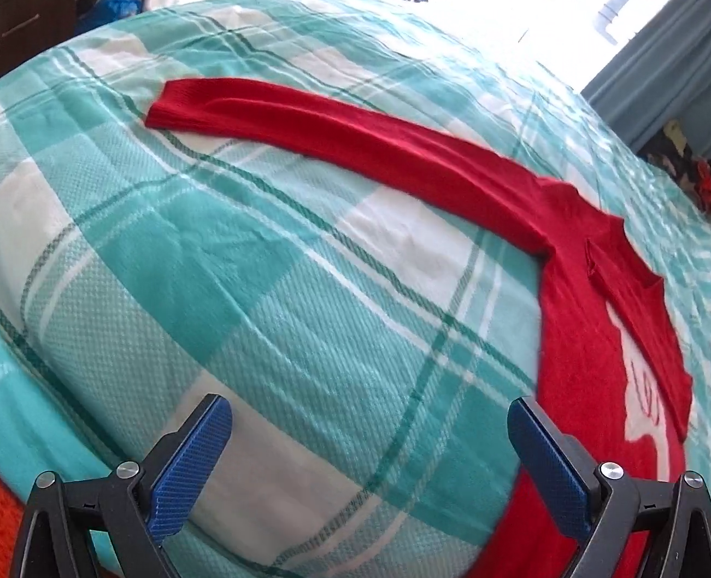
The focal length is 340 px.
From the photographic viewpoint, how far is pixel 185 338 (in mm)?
113

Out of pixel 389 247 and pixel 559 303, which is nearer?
pixel 389 247

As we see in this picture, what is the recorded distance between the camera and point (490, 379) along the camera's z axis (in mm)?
159

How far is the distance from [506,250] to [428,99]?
0.664 feet

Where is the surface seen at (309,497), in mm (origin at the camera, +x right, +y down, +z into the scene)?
(-18, 79, 110)

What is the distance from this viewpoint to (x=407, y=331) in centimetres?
15.8

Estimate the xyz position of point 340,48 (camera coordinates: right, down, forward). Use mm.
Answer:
(-21, -287, 329)

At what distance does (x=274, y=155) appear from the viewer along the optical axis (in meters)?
0.196

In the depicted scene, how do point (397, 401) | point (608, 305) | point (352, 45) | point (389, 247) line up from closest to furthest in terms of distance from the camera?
1. point (397, 401)
2. point (389, 247)
3. point (608, 305)
4. point (352, 45)

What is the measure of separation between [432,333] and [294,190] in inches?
4.21

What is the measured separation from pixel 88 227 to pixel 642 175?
1.518m

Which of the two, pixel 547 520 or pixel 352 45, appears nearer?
pixel 547 520

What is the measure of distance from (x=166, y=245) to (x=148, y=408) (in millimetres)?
67

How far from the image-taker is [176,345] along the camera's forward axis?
11.1cm

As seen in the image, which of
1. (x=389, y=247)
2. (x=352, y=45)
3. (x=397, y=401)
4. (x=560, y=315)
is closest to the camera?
(x=397, y=401)

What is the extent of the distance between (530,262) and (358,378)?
0.180 meters

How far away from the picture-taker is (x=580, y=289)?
241mm

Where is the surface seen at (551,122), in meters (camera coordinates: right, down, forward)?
(0.366, -0.319, 0.503)

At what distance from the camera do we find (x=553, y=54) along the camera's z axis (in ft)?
5.456

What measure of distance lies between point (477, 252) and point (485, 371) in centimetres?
8.6

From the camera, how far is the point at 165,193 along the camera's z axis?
148mm

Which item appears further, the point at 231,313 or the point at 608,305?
the point at 608,305

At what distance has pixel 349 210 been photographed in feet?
0.611
